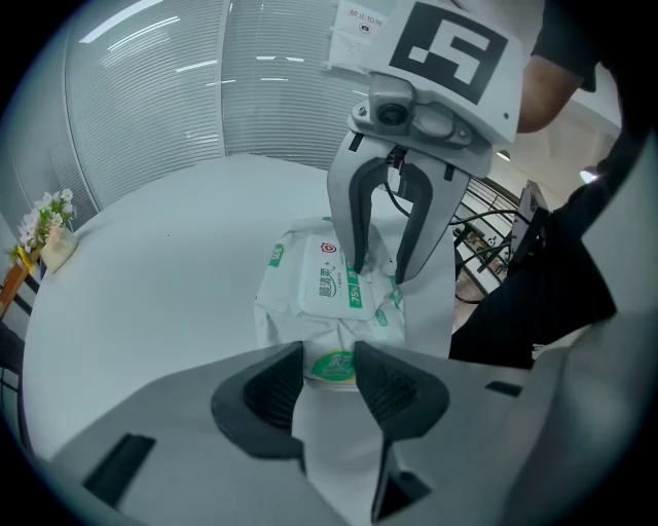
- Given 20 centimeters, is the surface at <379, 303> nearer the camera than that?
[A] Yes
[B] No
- A
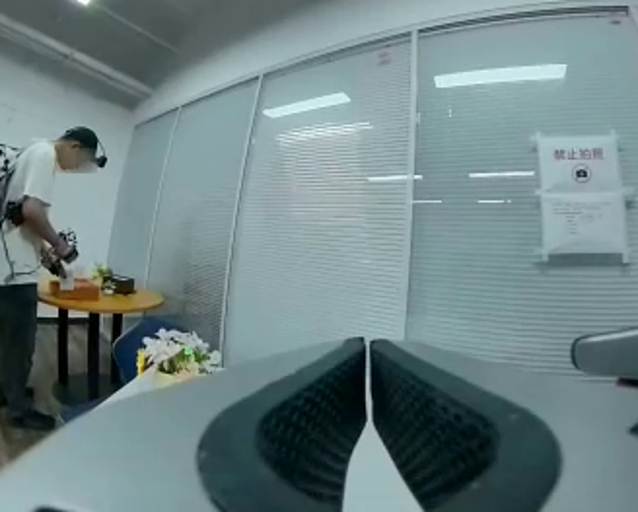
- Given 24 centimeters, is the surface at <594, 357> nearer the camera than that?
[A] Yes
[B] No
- A
